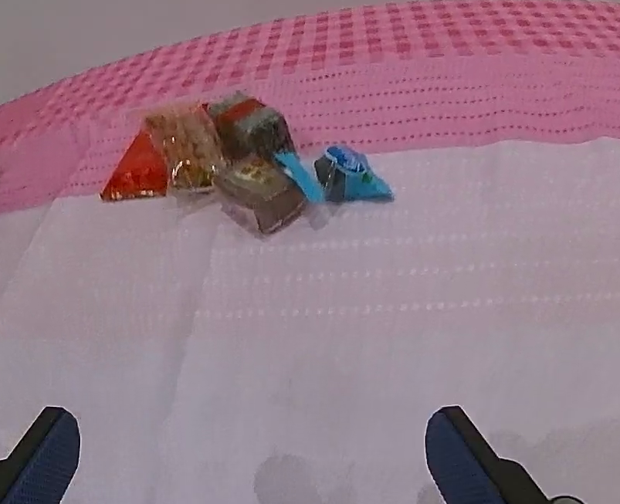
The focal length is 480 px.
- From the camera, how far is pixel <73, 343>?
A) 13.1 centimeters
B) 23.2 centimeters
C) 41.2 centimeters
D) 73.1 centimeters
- B
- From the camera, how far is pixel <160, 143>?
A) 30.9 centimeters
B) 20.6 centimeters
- A
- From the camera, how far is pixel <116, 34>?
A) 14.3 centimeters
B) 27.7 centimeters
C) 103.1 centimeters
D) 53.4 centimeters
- D
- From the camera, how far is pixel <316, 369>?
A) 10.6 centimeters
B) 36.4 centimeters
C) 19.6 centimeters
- C
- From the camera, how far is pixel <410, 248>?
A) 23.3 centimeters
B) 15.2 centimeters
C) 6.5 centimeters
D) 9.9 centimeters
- A
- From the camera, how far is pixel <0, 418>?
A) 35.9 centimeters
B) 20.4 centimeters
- B
